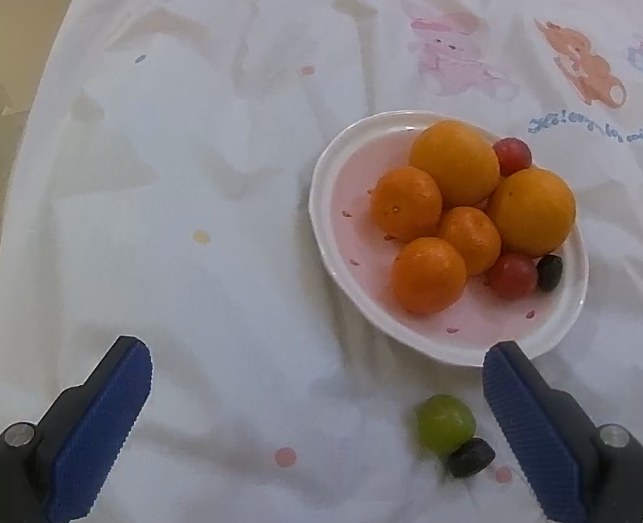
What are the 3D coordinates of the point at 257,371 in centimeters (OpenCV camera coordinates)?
(-3.2, 5.6, 21.6)

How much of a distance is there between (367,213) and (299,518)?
0.621ft

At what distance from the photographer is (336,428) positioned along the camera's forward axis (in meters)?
0.215

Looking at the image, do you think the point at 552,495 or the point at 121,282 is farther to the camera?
the point at 121,282

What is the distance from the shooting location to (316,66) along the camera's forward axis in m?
0.332

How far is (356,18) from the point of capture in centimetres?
37.0

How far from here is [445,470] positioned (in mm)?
213

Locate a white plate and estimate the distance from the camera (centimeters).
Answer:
[342,166], 28.4 centimeters

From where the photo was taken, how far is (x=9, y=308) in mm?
241

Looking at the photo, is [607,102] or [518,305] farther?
[607,102]

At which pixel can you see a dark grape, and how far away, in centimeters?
[471, 459], 20.6 centimeters

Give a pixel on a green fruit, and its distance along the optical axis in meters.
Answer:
[445,423], 0.210 meters

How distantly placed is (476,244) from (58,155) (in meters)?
0.297

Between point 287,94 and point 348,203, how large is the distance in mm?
104

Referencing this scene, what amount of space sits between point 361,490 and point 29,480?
0.181 m

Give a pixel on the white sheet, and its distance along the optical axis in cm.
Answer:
[243, 52], 33.3 cm

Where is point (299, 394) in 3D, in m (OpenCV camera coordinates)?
(-0.011, 0.068, 0.216)

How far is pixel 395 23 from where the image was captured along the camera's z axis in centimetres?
37.7

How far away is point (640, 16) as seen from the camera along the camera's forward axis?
0.473 meters

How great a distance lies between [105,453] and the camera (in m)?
0.081

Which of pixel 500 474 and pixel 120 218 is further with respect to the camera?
pixel 120 218
